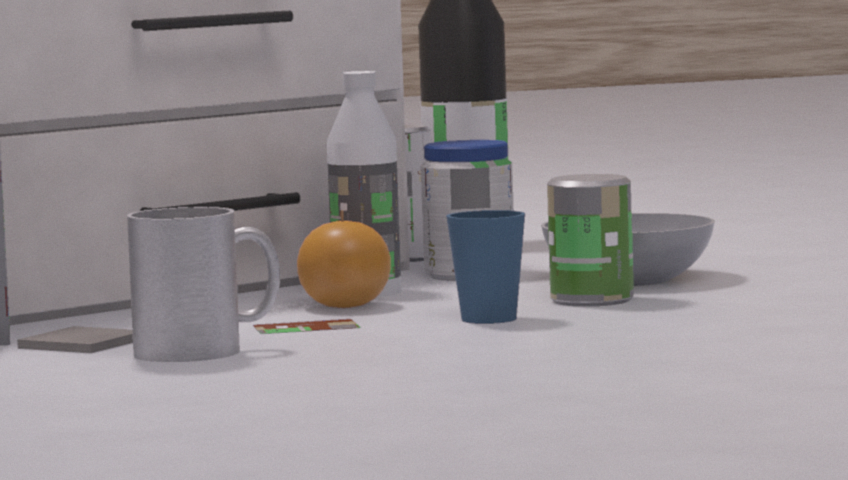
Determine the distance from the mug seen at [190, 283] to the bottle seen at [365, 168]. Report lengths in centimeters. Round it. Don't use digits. Thirty-six centimetres.
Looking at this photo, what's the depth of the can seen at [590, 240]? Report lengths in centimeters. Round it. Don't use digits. Two hundred forty-five centimetres.
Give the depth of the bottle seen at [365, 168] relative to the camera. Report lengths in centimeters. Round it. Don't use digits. Two hundred fifty-five centimetres.
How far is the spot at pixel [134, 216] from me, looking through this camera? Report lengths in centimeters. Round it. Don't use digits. Two hundred twenty-seven centimetres.
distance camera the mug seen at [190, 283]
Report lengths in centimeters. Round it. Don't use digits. Two hundred twenty-three centimetres.
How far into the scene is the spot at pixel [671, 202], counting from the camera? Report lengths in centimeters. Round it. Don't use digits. Three hundred twenty-seven centimetres.
